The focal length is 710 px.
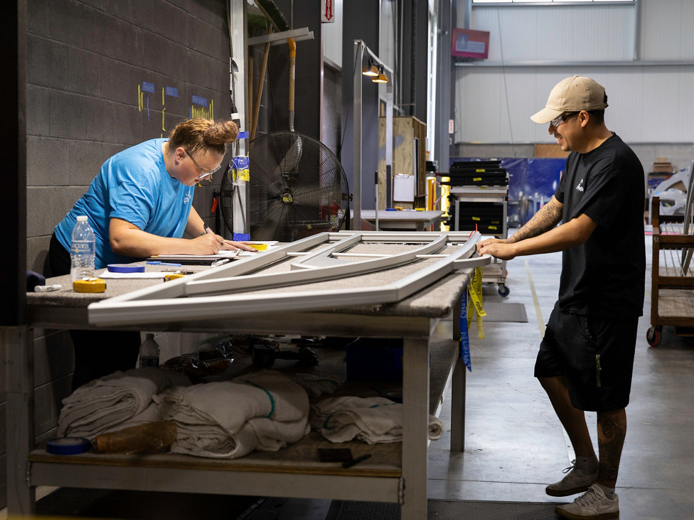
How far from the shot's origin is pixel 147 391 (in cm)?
191

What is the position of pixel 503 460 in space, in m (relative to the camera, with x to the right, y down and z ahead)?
(0.72, 0.92, 3.24)

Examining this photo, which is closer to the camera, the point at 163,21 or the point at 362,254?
the point at 362,254

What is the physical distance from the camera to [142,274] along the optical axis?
2.10 metres

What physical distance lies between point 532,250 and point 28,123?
6.42 ft

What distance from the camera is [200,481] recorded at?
1.73 metres

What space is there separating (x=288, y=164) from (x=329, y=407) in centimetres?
234

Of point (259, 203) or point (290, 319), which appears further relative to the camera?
point (259, 203)

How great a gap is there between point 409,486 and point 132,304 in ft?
2.52

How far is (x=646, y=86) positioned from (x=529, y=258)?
9.38m

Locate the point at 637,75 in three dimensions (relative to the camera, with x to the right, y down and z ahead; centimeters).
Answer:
(785, -499, 1901)

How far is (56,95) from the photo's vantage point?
2.94m

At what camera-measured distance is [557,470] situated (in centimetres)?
311

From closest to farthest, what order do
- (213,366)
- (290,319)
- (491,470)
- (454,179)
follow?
(290,319) < (213,366) < (491,470) < (454,179)

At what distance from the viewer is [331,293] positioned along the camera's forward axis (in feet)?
5.06

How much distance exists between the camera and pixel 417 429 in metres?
1.66

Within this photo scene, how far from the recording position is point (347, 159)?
27.3ft

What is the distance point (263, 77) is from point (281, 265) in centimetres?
290

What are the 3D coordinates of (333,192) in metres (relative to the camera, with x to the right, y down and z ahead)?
(-0.08, -0.40, 4.20)

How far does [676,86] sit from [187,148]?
1918 cm

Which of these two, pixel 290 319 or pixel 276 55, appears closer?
pixel 290 319

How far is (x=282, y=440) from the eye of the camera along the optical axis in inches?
72.2

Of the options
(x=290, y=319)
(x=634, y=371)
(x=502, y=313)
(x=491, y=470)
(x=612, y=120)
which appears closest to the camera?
(x=290, y=319)
